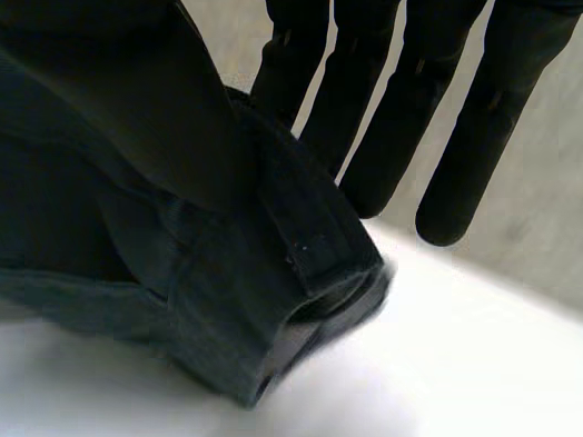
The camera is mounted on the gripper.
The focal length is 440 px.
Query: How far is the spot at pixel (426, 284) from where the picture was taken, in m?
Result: 0.556 meters
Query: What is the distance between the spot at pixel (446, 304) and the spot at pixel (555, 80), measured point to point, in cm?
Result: 31.7 centimeters
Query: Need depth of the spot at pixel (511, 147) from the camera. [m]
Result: 0.584 meters
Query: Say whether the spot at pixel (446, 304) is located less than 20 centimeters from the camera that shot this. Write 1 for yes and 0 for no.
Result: 0
